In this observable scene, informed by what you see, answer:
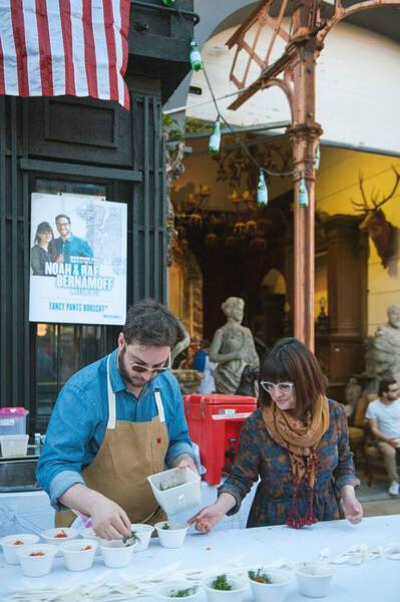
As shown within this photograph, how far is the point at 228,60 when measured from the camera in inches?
340

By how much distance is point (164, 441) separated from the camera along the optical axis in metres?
2.64

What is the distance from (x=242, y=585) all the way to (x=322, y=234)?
10.6 meters

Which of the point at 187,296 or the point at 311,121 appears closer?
the point at 311,121

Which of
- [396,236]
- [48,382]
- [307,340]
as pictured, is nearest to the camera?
[48,382]

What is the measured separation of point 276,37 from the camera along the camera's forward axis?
8727 millimetres

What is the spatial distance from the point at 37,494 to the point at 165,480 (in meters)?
1.41

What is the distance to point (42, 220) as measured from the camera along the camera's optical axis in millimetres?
5223

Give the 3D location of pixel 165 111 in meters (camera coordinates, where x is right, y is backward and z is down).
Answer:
(-0.42, -7.07, -2.31)

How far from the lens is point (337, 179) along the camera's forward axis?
469 inches

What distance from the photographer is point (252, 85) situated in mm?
7434

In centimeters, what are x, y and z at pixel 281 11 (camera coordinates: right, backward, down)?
(95, -674, -335)

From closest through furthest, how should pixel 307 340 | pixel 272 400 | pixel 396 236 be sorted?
1. pixel 272 400
2. pixel 307 340
3. pixel 396 236

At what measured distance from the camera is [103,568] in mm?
2037

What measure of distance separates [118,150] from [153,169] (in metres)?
0.38

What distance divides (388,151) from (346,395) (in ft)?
13.8

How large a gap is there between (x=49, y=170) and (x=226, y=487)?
3.53 m

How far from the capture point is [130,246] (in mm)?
5613

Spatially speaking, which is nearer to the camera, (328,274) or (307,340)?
(307,340)

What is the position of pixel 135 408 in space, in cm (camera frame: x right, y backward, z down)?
(-28, -248, 46)

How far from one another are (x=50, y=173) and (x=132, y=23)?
1591 mm

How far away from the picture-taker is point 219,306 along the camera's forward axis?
1320cm
